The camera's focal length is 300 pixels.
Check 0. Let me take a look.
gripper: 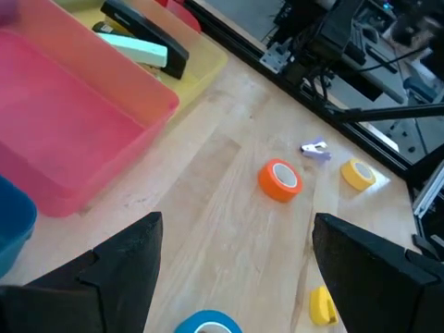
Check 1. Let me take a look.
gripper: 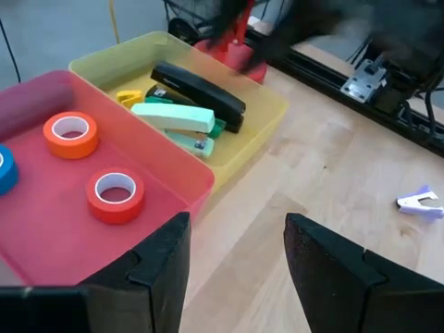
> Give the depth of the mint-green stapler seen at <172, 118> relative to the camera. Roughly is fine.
38 cm.
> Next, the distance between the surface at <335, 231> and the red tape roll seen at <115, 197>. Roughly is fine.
27 cm.
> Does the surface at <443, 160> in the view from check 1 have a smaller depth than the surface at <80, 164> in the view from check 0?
No.
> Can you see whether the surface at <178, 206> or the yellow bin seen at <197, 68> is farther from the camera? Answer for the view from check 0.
The yellow bin seen at <197, 68>.
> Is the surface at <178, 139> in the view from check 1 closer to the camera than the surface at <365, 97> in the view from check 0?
Yes.
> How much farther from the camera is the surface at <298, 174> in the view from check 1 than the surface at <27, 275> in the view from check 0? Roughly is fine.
21 cm.
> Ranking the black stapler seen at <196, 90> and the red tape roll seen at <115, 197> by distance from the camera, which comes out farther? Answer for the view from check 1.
The black stapler.
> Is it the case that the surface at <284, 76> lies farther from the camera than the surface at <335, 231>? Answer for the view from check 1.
Yes.
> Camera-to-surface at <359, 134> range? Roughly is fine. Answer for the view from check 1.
53 cm.
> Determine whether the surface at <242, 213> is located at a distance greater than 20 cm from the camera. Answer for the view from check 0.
Yes.
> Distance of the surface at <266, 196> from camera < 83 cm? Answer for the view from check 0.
Yes.
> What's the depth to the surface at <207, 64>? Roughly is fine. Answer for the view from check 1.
47 cm.
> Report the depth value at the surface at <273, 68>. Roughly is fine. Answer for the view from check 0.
70 cm.
